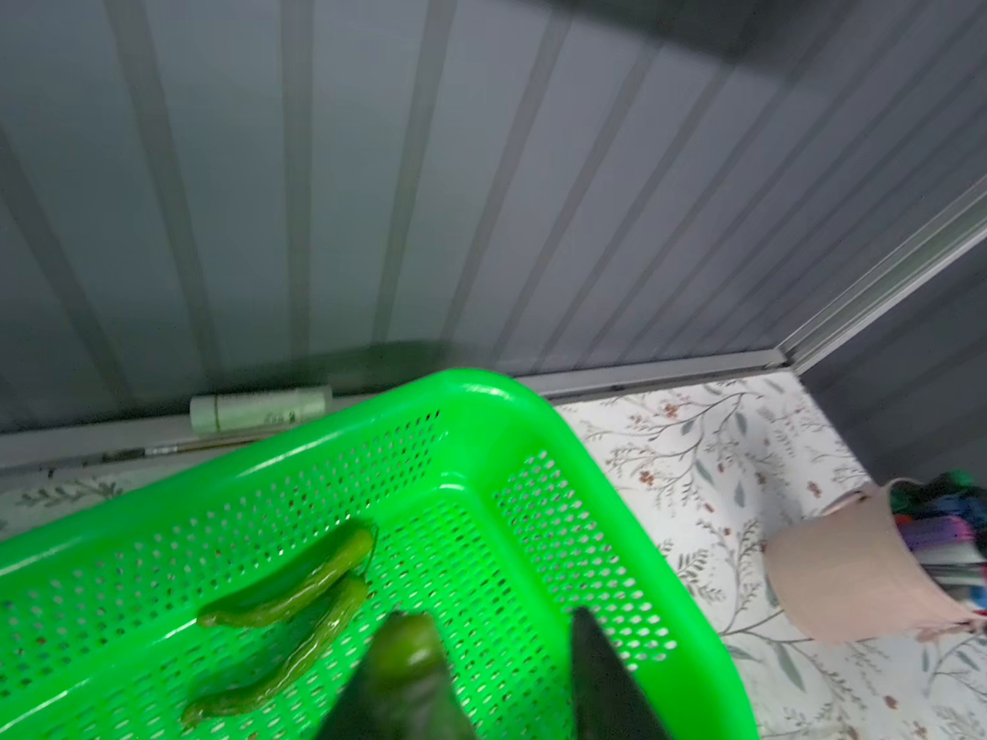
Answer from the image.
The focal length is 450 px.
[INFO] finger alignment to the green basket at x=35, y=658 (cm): left: 20, down: 11
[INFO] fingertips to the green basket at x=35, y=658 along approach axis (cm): 6
